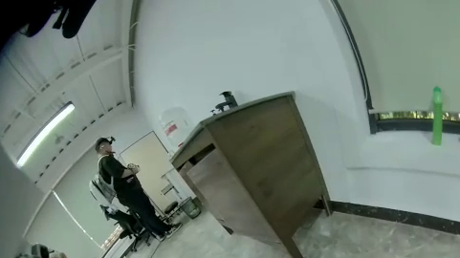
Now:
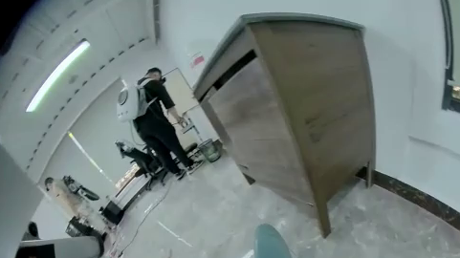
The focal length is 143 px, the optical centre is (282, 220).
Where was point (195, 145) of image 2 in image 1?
[176, 204]
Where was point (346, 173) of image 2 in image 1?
[303, 210]
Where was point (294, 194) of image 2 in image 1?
[264, 236]
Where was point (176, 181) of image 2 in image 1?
[160, 241]
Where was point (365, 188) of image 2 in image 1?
[327, 216]
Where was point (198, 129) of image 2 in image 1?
[177, 189]
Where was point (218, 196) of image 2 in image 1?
[203, 249]
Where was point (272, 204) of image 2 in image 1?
[251, 248]
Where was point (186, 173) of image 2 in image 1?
[168, 233]
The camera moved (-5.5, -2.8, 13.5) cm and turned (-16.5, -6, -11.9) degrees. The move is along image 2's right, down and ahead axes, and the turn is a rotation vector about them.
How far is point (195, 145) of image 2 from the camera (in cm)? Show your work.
Same point in image 1: (176, 204)
Lens distortion: too large to triangulate
Depth by eye ≈ 235.7 cm
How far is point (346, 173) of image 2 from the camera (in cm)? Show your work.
Same point in image 1: (303, 210)
Lens distortion: too large to triangulate
Depth by eye ≈ 54.2 cm
